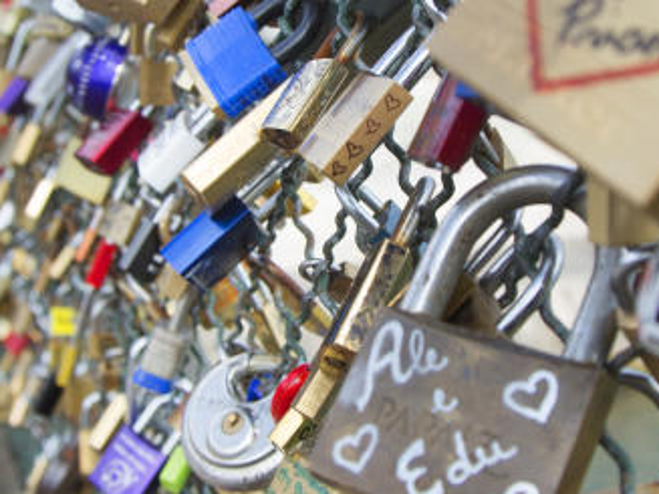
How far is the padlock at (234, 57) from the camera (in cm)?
98.4
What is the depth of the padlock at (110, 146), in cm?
141.2
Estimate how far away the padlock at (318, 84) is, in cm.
89.2
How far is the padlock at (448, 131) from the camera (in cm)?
75.4
